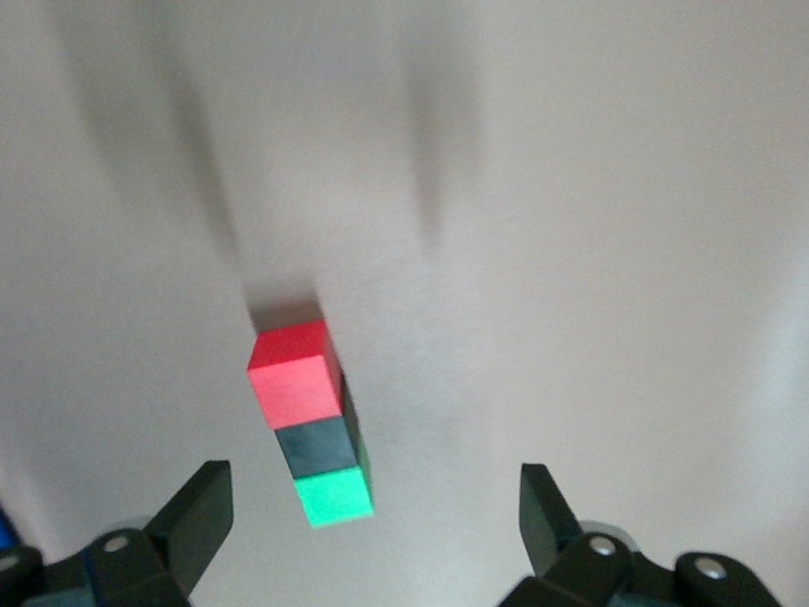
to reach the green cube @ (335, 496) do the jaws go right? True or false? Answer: false
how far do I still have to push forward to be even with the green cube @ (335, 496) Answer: 65 mm
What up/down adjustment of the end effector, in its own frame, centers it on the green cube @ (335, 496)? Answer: down: 33 mm
